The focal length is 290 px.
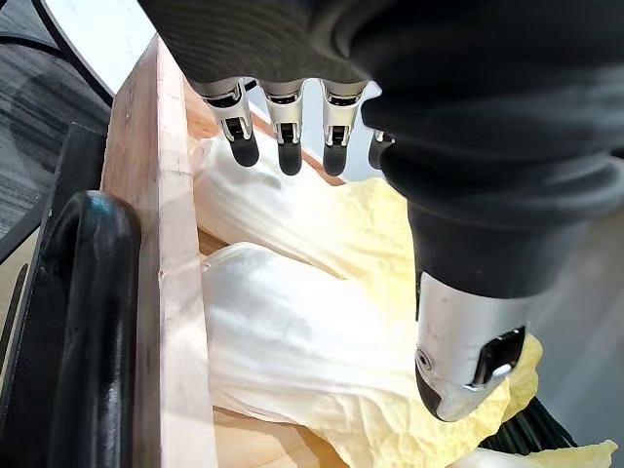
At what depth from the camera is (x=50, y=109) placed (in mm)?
823

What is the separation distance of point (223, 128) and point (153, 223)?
6.2cm

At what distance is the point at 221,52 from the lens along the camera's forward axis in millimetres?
74

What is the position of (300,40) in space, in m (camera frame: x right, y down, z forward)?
(-0.004, -0.046, 0.067)

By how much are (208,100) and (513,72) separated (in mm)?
110

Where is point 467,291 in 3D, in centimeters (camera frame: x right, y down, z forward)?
(3.2, 1.0, 6.4)

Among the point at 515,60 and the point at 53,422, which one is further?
the point at 53,422

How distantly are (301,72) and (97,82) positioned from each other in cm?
65.9

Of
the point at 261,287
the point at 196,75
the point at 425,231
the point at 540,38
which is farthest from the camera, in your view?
the point at 261,287

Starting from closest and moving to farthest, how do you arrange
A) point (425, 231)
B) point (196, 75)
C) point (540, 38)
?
point (540, 38), point (425, 231), point (196, 75)

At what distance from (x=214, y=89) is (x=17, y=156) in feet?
3.029

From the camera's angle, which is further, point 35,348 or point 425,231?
point 35,348

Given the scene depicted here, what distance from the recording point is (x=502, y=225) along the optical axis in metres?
0.052

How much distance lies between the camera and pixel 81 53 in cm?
52.4

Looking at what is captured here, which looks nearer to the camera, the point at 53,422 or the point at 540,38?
the point at 540,38

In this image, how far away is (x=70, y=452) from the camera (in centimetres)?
7.0

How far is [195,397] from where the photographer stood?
0.259 feet

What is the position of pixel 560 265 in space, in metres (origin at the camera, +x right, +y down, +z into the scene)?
(0.048, 0.004, 0.060)

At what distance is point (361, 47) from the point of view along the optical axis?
5.3 cm

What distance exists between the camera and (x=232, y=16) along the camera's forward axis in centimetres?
6.1

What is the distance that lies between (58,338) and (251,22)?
0.351ft

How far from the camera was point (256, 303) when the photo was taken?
0.148 meters
